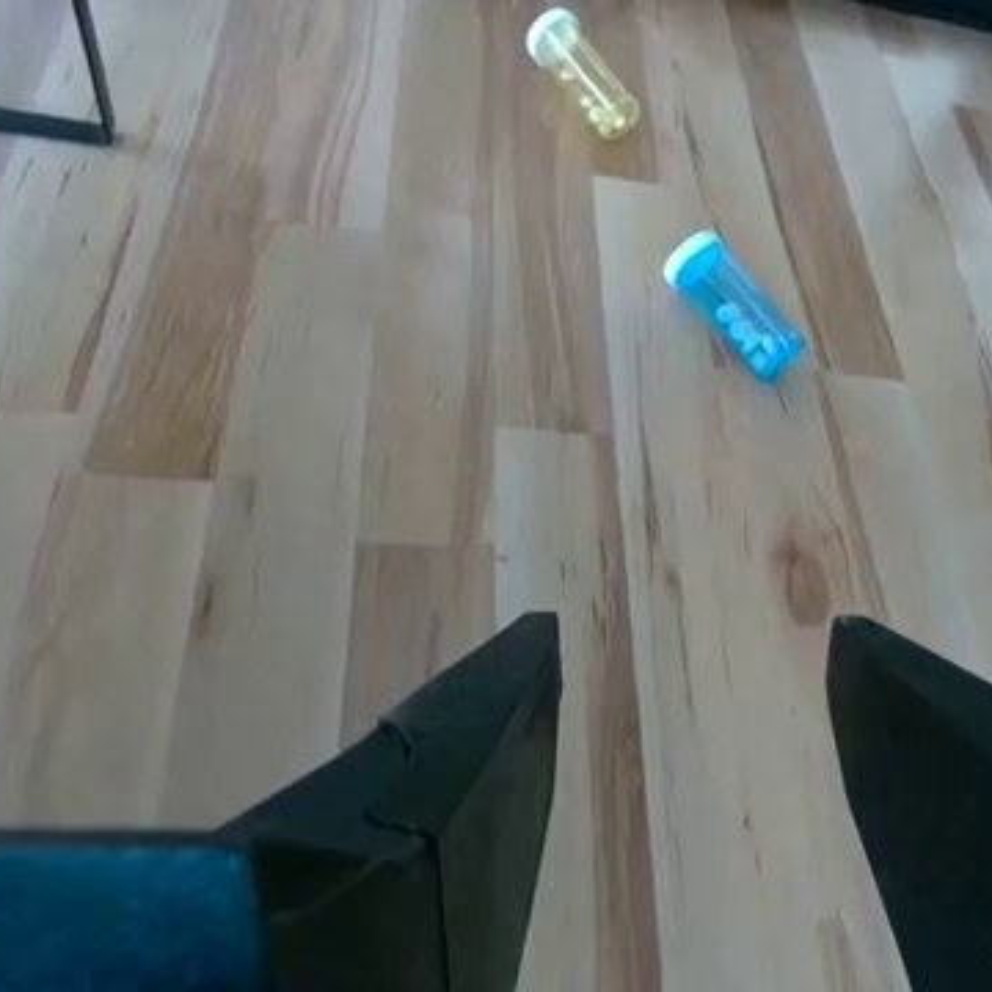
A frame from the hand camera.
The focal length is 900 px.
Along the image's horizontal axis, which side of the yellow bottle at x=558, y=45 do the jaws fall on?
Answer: Right.
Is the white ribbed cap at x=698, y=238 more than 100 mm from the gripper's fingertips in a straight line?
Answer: Yes.
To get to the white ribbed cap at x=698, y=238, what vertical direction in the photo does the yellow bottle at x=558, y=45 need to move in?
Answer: Down.
